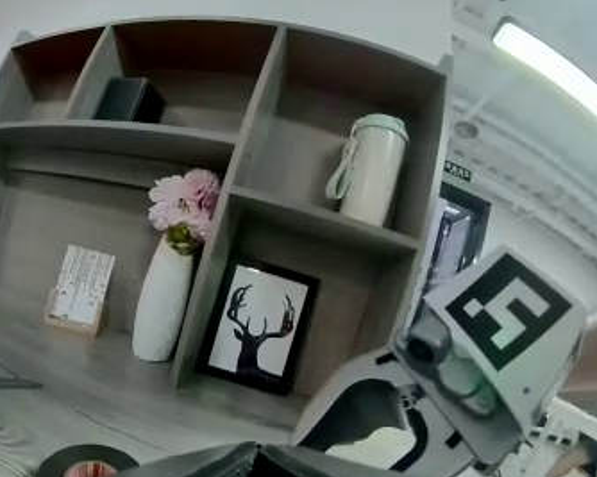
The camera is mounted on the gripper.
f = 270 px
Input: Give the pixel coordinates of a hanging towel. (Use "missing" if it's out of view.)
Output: missing
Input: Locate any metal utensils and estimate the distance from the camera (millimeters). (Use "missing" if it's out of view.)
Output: missing
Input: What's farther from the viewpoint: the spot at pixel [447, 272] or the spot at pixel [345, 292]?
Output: The spot at pixel [447, 272].
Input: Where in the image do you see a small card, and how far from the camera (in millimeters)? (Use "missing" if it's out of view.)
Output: [81, 290], 368 millimeters
